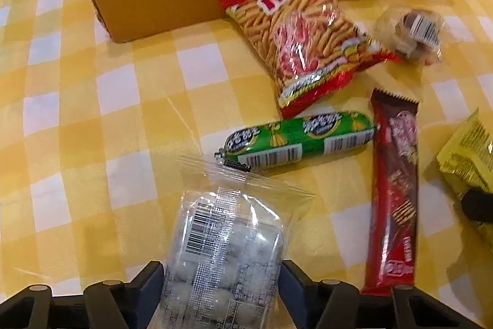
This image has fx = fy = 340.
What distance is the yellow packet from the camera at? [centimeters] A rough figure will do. 16 cm
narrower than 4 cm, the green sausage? yes
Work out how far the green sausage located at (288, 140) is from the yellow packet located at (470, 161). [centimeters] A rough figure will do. 11 cm
